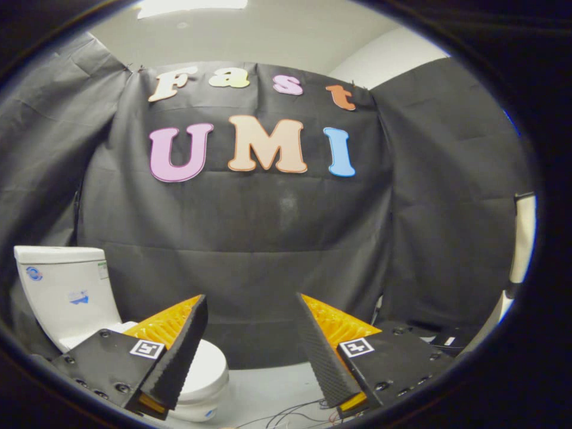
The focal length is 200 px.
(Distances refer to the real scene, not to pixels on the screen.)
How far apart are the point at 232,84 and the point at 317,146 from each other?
57.5cm

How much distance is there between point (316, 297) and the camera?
78.6 centimetres

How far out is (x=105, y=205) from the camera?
572 mm

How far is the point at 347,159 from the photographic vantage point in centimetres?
88.6

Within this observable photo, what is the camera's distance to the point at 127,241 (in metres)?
0.614

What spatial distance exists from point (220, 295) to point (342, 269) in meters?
0.550

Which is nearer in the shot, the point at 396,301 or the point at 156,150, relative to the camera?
the point at 156,150

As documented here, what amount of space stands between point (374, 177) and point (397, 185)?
0.153m

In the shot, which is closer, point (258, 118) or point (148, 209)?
point (148, 209)

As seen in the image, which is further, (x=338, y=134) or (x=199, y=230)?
(x=338, y=134)

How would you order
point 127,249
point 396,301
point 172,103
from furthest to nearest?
point 396,301, point 172,103, point 127,249

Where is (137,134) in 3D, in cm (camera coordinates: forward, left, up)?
(65.8, 68.0, 45.7)

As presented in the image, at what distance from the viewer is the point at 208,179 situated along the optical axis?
74.0cm

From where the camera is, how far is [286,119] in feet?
2.721

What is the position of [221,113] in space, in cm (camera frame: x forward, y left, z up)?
(75.2, 27.1, 54.0)

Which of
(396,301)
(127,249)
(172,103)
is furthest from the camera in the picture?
(396,301)

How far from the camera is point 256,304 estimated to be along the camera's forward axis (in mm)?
725

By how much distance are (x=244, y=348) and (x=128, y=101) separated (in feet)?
5.194

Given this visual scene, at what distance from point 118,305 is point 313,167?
115.9cm

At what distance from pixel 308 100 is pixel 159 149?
0.817 metres

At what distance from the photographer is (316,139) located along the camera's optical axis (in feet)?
2.841

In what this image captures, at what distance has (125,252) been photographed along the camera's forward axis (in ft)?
1.973

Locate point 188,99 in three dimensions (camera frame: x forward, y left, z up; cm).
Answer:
(72.5, 45.1, 67.5)
